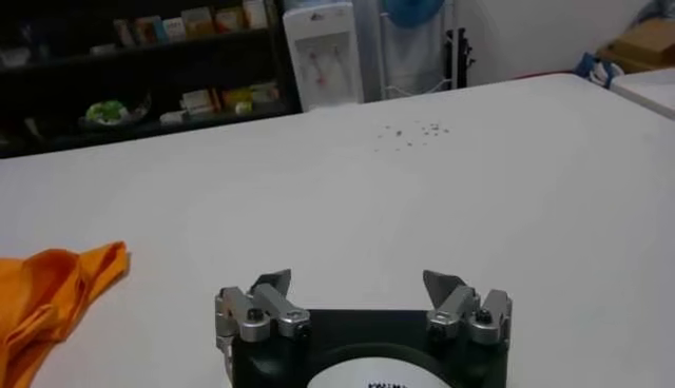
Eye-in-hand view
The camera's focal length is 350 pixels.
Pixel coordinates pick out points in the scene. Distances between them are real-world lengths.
what is distance between the point at (363,16) and the point at (90,296)

177.3 cm

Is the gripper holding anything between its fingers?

No, there is nothing between the gripper's fingers.

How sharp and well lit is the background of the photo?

The background is somewhat blurry, and the shelves at the upper left are quite dark.

Checking: how far is the point at (548,290) from my camera right now?

26.1 cm

how far away is the point at (75,39) from the camera in this shot

183.9 cm

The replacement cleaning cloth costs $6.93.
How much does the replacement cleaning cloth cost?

The replacement cleaning cloth costs $6.93.

Farther one, the point at (42,295) or the point at (620,293)?

the point at (42,295)

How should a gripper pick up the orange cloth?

Pinch a raised fold of the cloth and lift it gently.

